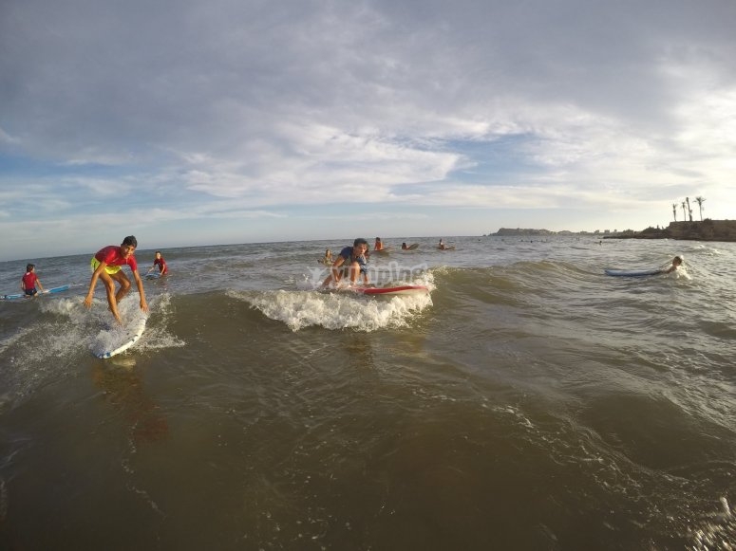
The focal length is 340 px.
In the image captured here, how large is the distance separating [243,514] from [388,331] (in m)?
4.77

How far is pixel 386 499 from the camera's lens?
265 centimetres

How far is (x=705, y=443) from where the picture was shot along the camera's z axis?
3197 mm

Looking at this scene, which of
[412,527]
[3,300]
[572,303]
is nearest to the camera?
[412,527]

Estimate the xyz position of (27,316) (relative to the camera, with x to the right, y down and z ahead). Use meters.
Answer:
(-9.62, 1.15, 9.67)

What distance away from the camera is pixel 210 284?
1420 centimetres

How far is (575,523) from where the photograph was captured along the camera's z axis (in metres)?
2.42

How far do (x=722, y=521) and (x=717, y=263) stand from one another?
24.9 metres

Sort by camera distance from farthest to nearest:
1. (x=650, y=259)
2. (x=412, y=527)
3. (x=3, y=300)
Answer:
(x=650, y=259) → (x=3, y=300) → (x=412, y=527)

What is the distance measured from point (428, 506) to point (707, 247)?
1886 inches

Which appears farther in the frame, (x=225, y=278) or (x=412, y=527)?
(x=225, y=278)

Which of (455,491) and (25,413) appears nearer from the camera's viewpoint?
(455,491)

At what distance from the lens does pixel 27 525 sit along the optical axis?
2.57 metres

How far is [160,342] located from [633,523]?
280 inches

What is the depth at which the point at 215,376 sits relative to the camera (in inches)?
200

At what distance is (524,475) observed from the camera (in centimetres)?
286

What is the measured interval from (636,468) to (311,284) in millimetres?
11758

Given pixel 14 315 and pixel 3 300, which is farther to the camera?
pixel 3 300

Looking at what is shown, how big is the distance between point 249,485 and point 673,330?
7.84 metres

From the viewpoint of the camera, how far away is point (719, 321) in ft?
23.0

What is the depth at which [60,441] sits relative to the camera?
3.58m

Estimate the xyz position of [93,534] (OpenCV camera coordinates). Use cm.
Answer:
(-199, 188, 248)

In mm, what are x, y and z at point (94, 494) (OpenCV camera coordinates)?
(-2256, 1809, 2826)
